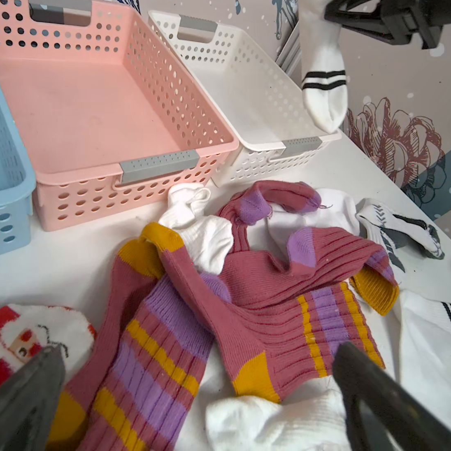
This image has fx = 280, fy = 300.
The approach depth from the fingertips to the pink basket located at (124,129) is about 31.2 cm.
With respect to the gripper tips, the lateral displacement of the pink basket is 9.5 cm to the left.
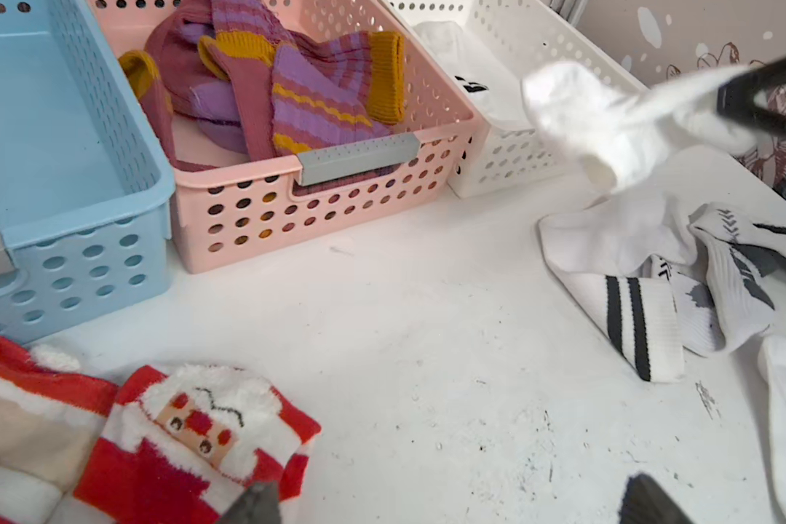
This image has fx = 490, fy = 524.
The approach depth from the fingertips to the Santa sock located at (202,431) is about 8.5 cm.
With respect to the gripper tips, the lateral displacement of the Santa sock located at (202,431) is 10.2 cm to the left.
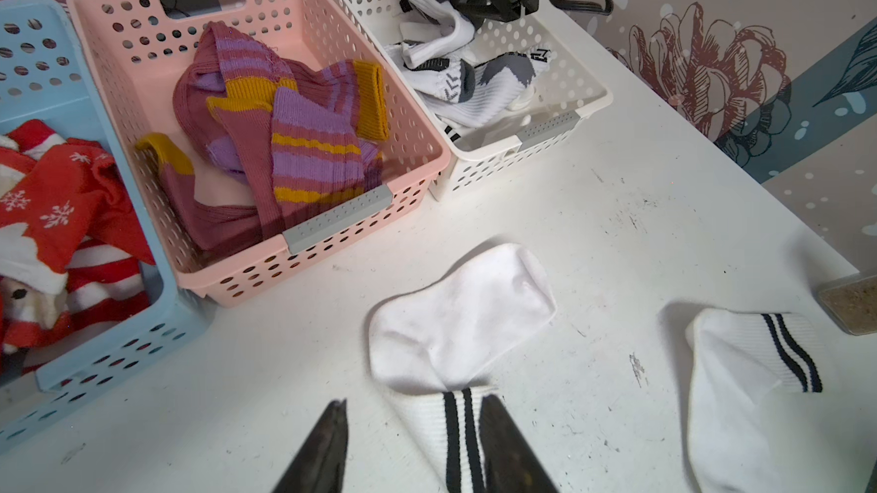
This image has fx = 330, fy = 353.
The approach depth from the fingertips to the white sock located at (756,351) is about 17.4 cm.
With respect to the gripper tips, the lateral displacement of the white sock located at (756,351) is 33.8 cm to the right.
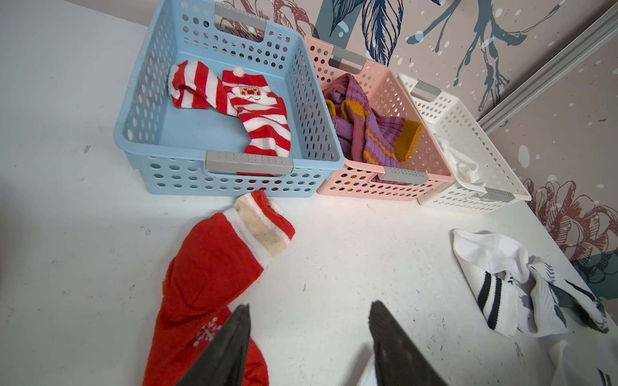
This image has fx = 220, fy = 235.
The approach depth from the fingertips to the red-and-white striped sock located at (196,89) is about 25.6 cm.
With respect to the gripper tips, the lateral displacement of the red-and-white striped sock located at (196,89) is 15.0 cm to the left.
